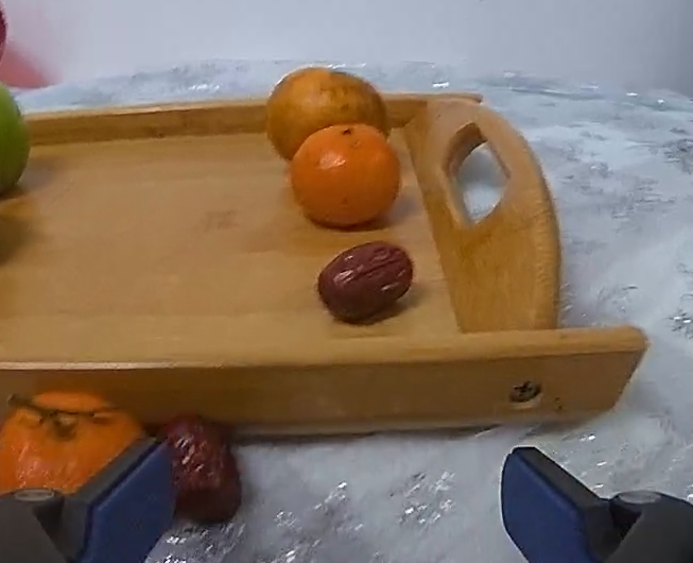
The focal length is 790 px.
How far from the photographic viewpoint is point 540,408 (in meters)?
0.200

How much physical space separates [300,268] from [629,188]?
0.185m

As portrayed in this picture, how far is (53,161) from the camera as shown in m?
0.393

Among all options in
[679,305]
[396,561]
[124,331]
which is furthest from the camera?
[679,305]

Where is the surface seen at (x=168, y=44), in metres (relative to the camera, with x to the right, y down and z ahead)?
(-0.182, -0.242, 0.769)

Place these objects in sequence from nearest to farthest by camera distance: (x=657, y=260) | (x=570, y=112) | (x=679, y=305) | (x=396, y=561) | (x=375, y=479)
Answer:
(x=396, y=561)
(x=375, y=479)
(x=679, y=305)
(x=657, y=260)
(x=570, y=112)

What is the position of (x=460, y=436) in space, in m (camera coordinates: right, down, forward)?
(0.030, 0.041, 0.204)

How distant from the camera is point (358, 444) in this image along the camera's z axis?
20.3 cm

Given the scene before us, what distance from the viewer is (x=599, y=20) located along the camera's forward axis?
0.755 m

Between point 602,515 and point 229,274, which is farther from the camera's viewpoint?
point 229,274

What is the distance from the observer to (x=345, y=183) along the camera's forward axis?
29.0 centimetres

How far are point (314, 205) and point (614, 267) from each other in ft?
0.381

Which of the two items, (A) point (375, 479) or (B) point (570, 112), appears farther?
(B) point (570, 112)

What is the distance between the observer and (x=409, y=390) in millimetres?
196

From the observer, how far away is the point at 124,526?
104 mm

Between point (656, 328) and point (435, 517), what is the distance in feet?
0.369

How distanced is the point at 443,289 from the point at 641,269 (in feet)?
0.276

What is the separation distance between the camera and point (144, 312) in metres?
0.250

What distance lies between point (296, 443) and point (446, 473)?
0.040 meters

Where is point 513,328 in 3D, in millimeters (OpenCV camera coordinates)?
(45, 13, 211)

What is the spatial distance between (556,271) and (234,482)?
0.350 feet

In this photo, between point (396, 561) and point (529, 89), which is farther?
point (529, 89)

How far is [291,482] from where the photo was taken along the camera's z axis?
0.193 m
